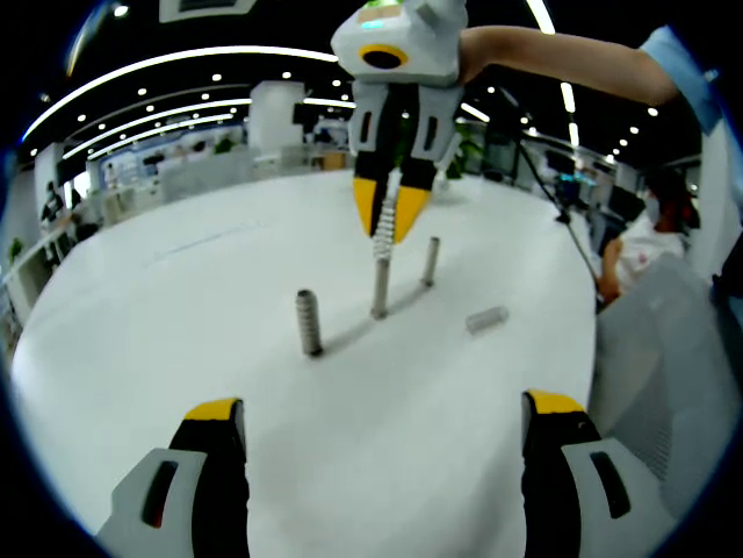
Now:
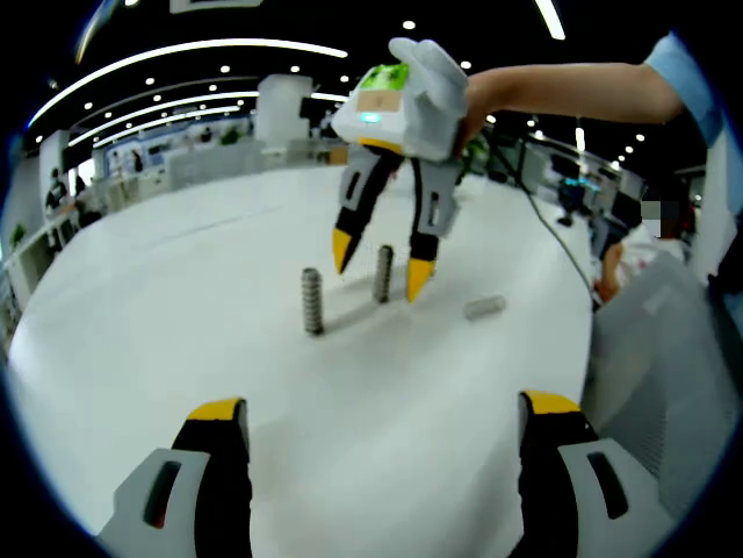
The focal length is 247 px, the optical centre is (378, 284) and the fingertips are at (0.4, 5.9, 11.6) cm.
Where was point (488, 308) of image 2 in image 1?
[491, 320]
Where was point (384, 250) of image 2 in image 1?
[381, 263]
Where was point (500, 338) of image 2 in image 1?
[503, 350]
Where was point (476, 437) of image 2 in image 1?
[478, 448]
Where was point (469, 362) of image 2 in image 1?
[472, 376]
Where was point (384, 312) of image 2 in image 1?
[383, 327]
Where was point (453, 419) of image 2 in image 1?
[455, 433]
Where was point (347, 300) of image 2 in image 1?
[344, 319]
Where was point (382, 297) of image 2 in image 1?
[380, 311]
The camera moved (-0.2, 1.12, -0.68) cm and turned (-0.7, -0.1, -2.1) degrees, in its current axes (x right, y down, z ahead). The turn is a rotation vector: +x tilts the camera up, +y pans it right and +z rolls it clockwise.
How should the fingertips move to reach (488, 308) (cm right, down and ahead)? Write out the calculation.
In image 1: (491, 320)
Lens distortion: too large to triangulate
Depth by eye ≈ 23.9 cm
Right of the camera ≈ 11.4 cm
Down from the camera ≈ 2.5 cm
From the fingertips = (right, down, depth) - fingertips = (11.4, 2.5, 23.9) - (0.4, 5.9, 11.6) = (11.0, -3.4, 12.3) cm
If I closed now, would that point be between the fingertips? no
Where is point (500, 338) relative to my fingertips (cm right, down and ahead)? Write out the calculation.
In image 1: (503, 350)
Lens distortion: too large to triangulate
Depth by eye ≈ 21.2 cm
Right of the camera ≈ 11.7 cm
Down from the camera ≈ 5.1 cm
From the fingertips = (right, down, depth) - fingertips = (11.7, 5.1, 21.2) - (0.4, 5.9, 11.6) = (11.3, -0.8, 9.6) cm
If I closed now, would that point be between the fingertips? no
